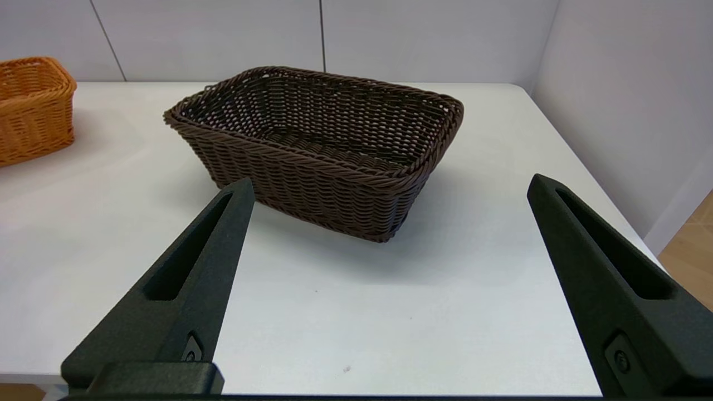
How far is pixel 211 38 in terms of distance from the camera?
0.66 m

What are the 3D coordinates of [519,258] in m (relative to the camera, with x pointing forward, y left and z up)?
(0.346, -0.193, -0.045)

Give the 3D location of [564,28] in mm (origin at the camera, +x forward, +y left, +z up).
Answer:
(568, -402, 309)

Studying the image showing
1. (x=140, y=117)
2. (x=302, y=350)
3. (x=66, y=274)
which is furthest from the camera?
(x=140, y=117)

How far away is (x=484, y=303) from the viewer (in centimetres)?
30.3

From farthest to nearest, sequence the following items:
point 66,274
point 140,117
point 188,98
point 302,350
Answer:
point 140,117 → point 188,98 → point 66,274 → point 302,350

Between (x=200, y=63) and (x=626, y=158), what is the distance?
0.72 meters

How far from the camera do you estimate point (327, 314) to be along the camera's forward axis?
295 millimetres

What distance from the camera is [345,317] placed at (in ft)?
0.97

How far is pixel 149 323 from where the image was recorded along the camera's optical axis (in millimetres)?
69

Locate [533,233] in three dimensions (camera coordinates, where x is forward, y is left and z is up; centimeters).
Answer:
(37.4, -22.4, -2.2)

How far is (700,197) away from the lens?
0.35m

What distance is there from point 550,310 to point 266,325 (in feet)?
0.79

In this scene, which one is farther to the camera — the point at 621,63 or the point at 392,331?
the point at 621,63

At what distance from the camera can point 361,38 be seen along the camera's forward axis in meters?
0.65

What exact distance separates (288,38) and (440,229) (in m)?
0.48

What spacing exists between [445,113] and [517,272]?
7.61 inches

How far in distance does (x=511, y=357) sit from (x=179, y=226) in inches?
13.10

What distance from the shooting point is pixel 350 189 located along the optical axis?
1.032 ft

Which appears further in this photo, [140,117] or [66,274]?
[140,117]

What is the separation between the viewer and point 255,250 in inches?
13.93

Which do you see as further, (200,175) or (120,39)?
(120,39)

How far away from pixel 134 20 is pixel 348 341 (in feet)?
2.31
